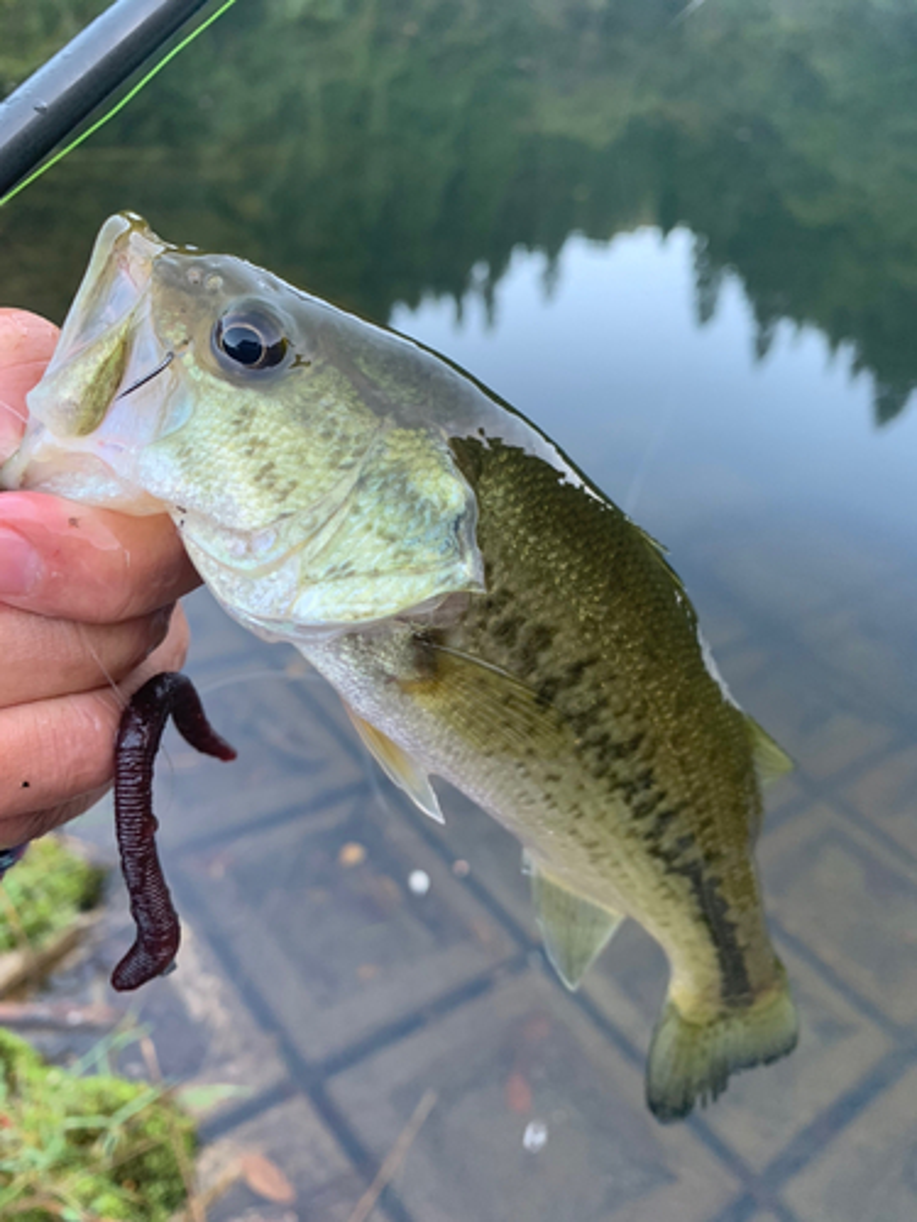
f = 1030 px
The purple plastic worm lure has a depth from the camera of 0.183 metres.
